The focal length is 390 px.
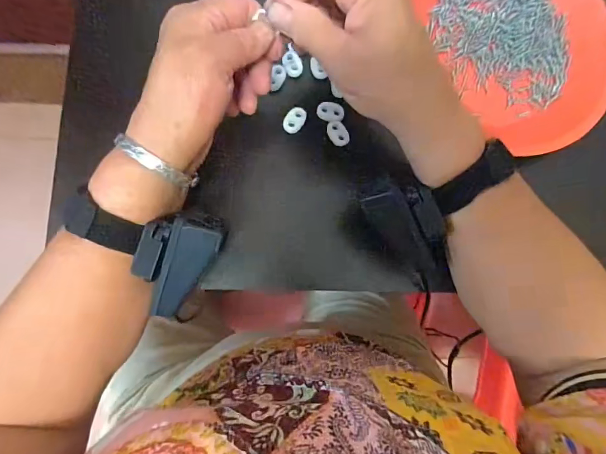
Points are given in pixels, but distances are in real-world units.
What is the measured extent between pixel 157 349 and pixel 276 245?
25.1 cm

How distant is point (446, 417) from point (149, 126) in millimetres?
239

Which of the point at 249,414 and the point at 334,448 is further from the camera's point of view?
the point at 249,414

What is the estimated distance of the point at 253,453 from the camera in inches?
8.01

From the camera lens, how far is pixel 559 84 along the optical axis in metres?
0.338

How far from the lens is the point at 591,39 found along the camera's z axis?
33.6cm

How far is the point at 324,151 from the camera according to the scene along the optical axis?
1.103 feet

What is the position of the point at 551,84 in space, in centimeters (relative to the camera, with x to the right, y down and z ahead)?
(21.7, -12.5, 34.0)

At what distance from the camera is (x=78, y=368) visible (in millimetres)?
245

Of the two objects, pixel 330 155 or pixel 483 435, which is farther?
pixel 330 155

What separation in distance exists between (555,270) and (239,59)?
250mm

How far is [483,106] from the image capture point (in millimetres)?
336

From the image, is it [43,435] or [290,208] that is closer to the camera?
[43,435]

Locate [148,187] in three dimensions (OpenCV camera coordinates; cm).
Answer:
(-9.1, -2.3, 23.0)

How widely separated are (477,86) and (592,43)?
10.3cm

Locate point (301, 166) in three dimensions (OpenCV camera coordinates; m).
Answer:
(-0.002, -0.053, 0.342)

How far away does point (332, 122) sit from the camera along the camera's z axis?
32.4 centimetres

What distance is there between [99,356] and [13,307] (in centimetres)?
6.0

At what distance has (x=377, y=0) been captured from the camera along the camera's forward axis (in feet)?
0.706

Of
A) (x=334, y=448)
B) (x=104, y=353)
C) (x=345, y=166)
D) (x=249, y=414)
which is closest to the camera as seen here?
(x=334, y=448)

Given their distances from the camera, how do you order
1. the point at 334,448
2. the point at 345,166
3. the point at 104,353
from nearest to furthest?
1. the point at 334,448
2. the point at 104,353
3. the point at 345,166

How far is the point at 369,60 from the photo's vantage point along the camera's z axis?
0.232 meters

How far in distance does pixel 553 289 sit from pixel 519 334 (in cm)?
3.9
